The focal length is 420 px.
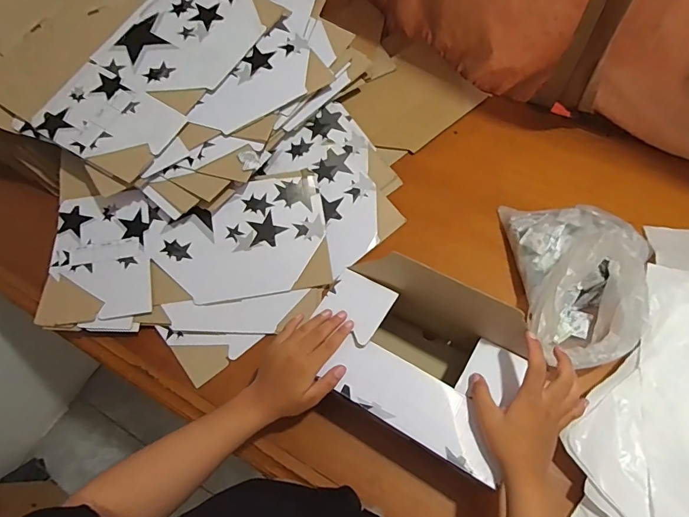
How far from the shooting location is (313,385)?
1.647ft

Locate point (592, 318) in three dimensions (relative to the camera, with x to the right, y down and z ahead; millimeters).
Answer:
(355, 86, 607)

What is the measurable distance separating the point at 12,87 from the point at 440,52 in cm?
78.6

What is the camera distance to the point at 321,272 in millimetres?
672

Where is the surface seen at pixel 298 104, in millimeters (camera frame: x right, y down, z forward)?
(-78, -263, 727)

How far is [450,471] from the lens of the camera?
550 mm

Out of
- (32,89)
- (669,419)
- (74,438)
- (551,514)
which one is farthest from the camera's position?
(74,438)

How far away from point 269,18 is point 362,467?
745mm

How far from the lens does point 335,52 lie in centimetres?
76.2

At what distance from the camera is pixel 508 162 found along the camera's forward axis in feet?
2.47

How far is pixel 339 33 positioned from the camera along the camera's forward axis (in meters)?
0.78

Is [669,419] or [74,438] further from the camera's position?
[74,438]

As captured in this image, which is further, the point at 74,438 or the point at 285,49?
the point at 74,438

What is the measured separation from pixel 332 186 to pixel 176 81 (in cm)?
30.7

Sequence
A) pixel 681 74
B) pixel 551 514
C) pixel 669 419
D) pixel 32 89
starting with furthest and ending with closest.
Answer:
pixel 32 89 → pixel 681 74 → pixel 669 419 → pixel 551 514

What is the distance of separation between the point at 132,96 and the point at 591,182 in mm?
773

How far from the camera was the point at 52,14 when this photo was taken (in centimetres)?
72.3

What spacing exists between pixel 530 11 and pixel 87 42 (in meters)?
0.74

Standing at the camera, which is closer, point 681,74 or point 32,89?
point 681,74

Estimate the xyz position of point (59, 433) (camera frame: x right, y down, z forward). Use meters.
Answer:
(-0.939, 0.578, 1.397)

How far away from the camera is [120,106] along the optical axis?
0.68 meters

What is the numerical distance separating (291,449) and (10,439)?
124.4 cm

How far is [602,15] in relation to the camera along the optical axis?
1.940 ft
